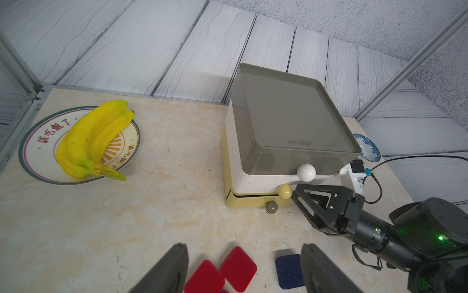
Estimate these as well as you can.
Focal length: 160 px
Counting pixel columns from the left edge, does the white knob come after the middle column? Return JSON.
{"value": "yes"}
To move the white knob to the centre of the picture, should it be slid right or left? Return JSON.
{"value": "left"}
